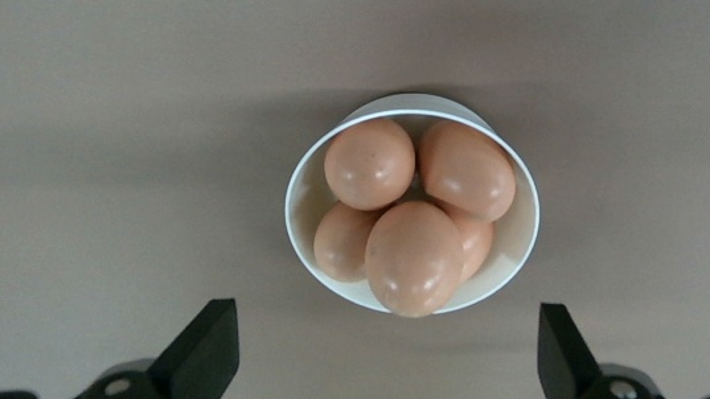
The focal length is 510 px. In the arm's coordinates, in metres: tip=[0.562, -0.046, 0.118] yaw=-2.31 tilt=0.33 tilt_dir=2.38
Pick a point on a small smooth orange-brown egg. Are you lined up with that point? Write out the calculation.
Small smooth orange-brown egg: pixel (368, 164)
Spot straight below the gripper: (400, 201)
Offset right in the image ≈ -0.014 m
Offset up in the image ≈ 0.016 m
Image right, in the arm's axes = (cos(yaw), sin(yaw)) = (cos(-2.31), sin(-2.31)) = (-0.674, -0.739)
Image up, in the arm's axes = (-sin(yaw), cos(yaw)) = (0.739, -0.674)
Move = offset right × image right + offset up × image up = -0.014 × (-0.674, -0.739) + 0.016 × (0.739, -0.674) = (0.021, 0.000) m
Goal = tip + move = (0.562, -0.046) + (0.021, 0.000) = (0.583, -0.046) m
Distance to move = √(0.021² + 0.000²) = 0.021 m
Lined up (within 0.02 m)? 0.021 ≥ 0.02, so no
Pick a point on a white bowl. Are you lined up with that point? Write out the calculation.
White bowl: pixel (310, 198)
Spot straight below the gripper: (400, 201)
Offset right in the image ≈ -0.047 m
Offset up in the image ≈ -0.016 m
Image right, in the arm's axes = (cos(yaw), sin(yaw)) = (cos(-2.31), sin(-2.31)) = (-0.674, -0.739)
Image up, in the arm's axes = (-sin(yaw), cos(yaw)) = (0.739, -0.674)
Move = offset right × image right + offset up × image up = -0.047 × (-0.674, -0.739) + (-0.016) × (0.739, -0.674) = (0.020, 0.046) m
Goal = tip + move = (0.562, -0.046) + (0.020, 0.046) = (0.582, 0.000) m
Distance to move = √(0.020² + 0.046²) = 0.050 m
Lined up (within 0.02 m)? 0.050 ≥ 0.02, so no
